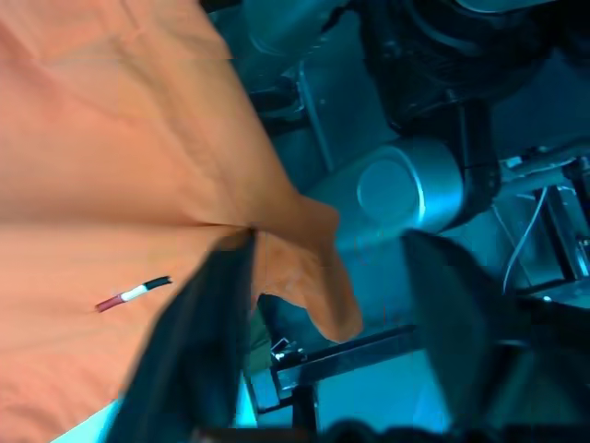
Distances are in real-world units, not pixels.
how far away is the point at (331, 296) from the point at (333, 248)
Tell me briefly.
Around 1.5 centimeters.
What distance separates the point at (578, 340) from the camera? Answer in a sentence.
I'd say 6.7 centimeters.
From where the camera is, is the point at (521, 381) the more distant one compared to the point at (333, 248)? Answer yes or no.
no
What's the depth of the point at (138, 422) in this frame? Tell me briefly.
Looks like 6.0 centimeters.
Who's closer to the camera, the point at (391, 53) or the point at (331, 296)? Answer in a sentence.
The point at (331, 296) is nearer the lens.
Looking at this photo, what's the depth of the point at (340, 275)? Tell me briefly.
11.5 centimeters or so.
